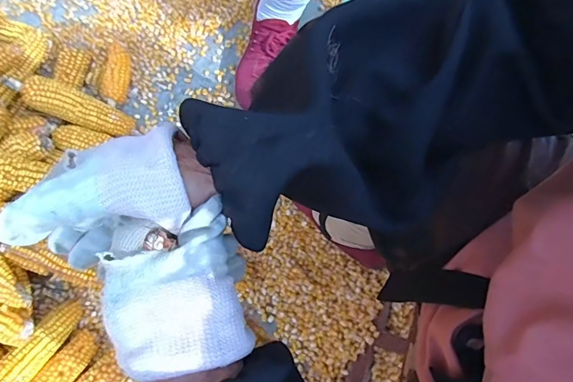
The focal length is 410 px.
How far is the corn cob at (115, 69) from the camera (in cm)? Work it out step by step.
Edges: (121, 46), (108, 100)
Actual size: about 9.6 cm
Size in the image = sqrt((121 - 108)^2 + (100 - 46)^2) = 56 px
Distance from the camera = focal length * actual size / size in the image = 410 * 9.6 / 56 = 70.3 cm
